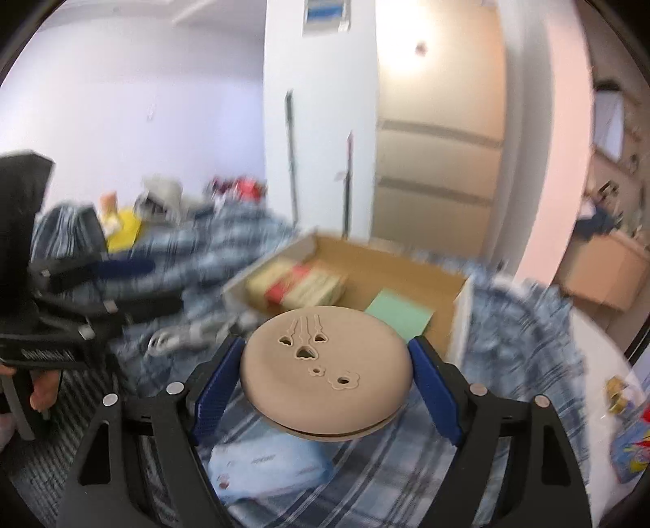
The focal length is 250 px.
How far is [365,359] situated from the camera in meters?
0.104

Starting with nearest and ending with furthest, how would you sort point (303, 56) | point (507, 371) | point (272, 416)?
point (272, 416) < point (507, 371) < point (303, 56)

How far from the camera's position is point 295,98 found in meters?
1.395

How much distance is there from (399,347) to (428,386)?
0.026 meters

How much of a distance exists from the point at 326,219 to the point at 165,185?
4.572 feet

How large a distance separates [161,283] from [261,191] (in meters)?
3.207

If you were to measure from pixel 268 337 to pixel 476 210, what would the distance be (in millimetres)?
1034

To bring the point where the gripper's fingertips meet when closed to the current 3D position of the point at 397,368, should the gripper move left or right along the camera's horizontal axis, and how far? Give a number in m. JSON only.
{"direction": "right", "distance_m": 0.031}

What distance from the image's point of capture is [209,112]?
7.745 ft

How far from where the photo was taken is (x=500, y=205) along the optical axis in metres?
1.227

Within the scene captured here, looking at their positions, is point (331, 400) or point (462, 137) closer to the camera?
point (331, 400)

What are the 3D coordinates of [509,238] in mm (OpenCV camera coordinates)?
(1053, -185, 1125)

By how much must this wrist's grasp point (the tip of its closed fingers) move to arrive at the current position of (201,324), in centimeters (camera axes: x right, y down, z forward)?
(-13.3, 2.1, 11.2)

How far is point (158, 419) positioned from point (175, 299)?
0.308 ft

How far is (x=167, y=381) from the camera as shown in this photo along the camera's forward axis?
19.5 centimetres

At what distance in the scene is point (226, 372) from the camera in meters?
0.090

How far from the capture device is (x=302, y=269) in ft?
0.931

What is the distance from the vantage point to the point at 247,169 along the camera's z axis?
323.1 cm

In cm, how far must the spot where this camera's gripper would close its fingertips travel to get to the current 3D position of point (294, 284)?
13.8

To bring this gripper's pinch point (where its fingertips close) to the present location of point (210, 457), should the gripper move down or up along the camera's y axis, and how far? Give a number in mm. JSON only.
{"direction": "down", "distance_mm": 108}

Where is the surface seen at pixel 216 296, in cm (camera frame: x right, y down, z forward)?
(-14.3, 3.3, 31.0)

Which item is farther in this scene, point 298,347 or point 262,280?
point 262,280

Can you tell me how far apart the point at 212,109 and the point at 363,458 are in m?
3.383

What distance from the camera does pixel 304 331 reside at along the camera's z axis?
4.70 inches

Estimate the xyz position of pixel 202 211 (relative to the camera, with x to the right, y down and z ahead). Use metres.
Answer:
(-0.295, -0.145, 0.543)

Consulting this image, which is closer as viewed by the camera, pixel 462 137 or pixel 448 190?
pixel 462 137

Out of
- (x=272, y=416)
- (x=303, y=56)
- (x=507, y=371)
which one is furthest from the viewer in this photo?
(x=303, y=56)
